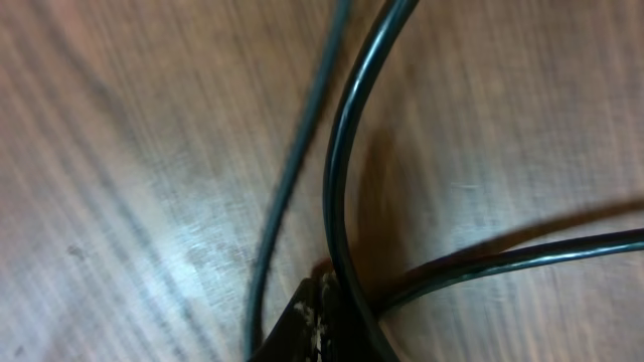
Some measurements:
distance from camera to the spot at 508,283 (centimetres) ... 9.2
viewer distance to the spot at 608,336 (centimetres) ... 9.2
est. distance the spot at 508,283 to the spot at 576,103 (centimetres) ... 5.1
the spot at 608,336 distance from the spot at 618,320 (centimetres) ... 0.6
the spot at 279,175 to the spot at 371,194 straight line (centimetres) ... 2.7
